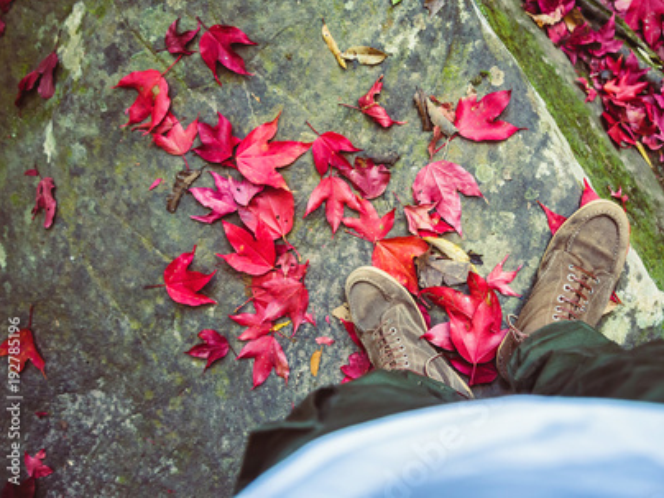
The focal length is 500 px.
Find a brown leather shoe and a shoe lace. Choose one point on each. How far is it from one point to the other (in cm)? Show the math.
Brown leather shoe: pixel (574, 273), depth ~ 67.8 cm
Shoe lace: pixel (576, 293), depth ~ 67.6 cm
Difference in the image plane ~ 2.6 cm
Depth difference = 67.8 - 67.6 = 0.2 cm
Distance = sqrt(difference in the image plane**2 + depth difference**2) = sqrt(2.6**2 + 0.2**2) = 2.6 cm
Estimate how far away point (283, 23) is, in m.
0.672
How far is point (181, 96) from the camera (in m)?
0.657
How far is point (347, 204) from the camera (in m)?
0.663
